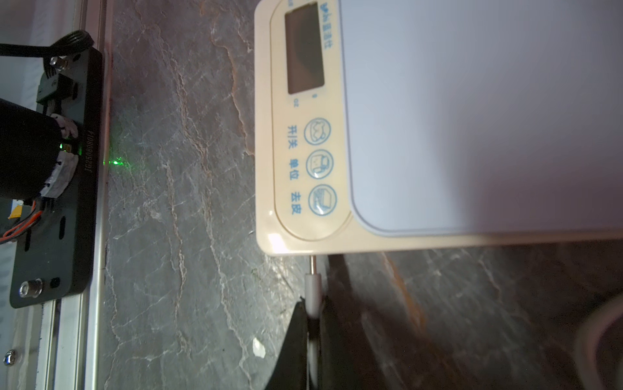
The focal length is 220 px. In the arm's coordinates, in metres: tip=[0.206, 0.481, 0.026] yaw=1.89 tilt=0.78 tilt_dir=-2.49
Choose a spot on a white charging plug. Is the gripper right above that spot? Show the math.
White charging plug: at (313, 286)
Where the gripper would land: (315, 310)
Error right in the picture ≈ 0.004 m
Error up in the picture ≈ 0.012 m
Picture right, in the arm's axes = (cos(yaw), sin(yaw)) = (cos(1.89), sin(1.89)) = (-0.314, 0.949)
Picture up, in the arm's axes = (-sin(yaw), cos(yaw)) = (-0.949, -0.314)
Move = error right × picture right + error up × picture up = 0.004 × (-0.314, 0.949) + 0.012 × (-0.949, -0.314) = (-0.013, 0.000) m
New position = tip + move = (0.206, 0.481) + (-0.013, 0.000) = (0.193, 0.481) m
Distance to move = √((-0.013)² + 0.000²) = 0.013 m
Lined up (within 0.02 m)? 0.013 < 0.02, so yes
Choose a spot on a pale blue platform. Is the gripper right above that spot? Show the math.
Pale blue platform: at (471, 118)
Where the gripper would land: (315, 310)
Error right in the picture ≈ 0.062 m
Error up in the picture ≈ 0.065 m
Picture right, in the arm's axes = (cos(yaw), sin(yaw)) = (cos(1.89), sin(1.89)) = (-0.314, 0.949)
Picture up, in the arm's axes = (-sin(yaw), cos(yaw)) = (-0.949, -0.314)
Move = error right × picture right + error up × picture up = 0.062 × (-0.314, 0.949) + 0.065 × (-0.949, -0.314) = (-0.081, 0.038) m
New position = tip + move = (0.206, 0.481) + (-0.081, 0.038) = (0.125, 0.519) m
Distance to move = √((-0.081)² + 0.038²) = 0.089 m
Lined up (within 0.02 m)? 0.089 ≥ 0.02, so no
